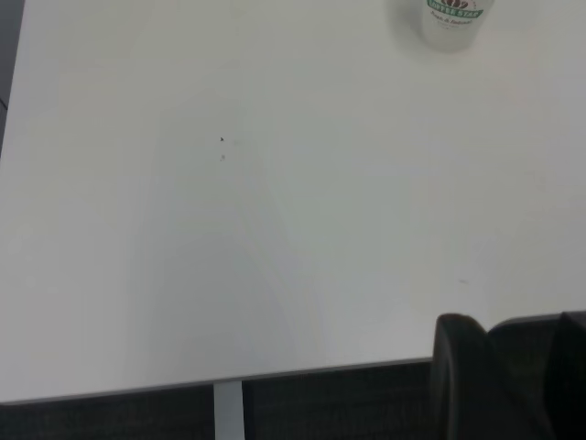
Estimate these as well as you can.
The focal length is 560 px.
At what distance from the camera does the spot at (222, 303) appear?

50.1 cm

So how far is the spot at (222, 303) from the spot at (84, 59)?

32.4 cm

Find the distance between the spot at (491, 276) and the camera.

50.9 cm

